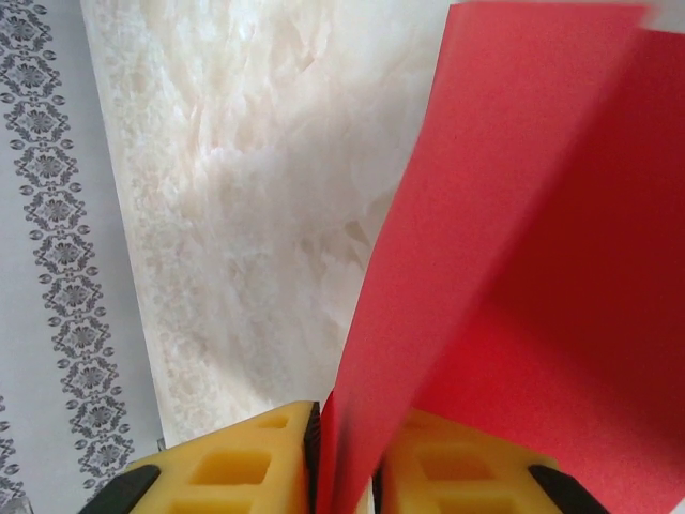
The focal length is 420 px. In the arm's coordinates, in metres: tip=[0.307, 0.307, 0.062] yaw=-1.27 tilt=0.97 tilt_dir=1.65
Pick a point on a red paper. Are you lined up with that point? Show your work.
Red paper: pixel (519, 315)
Going straight down, the gripper lands at: (464, 366)
Error right in the image ≈ 0.012 m
Error up in the image ≈ 0.019 m
Image right, in the arm's axes = (cos(yaw), sin(yaw)) = (cos(-1.27), sin(-1.27)) = (0.296, -0.955)
Image up, in the arm's axes = (-sin(yaw), cos(yaw)) = (0.955, 0.296)
Move = error right · image right + error up · image up = 0.012 · (0.296, -0.955) + 0.019 · (0.955, 0.296) = (0.022, -0.006) m
Target = tip + move = (0.307, 0.307) + (0.022, -0.006) = (0.329, 0.301) m
Length of the move = √(0.022² + (-0.006)²) = 0.023 m
Lined up (within 0.02 m)? 0.023 ≥ 0.02, so no
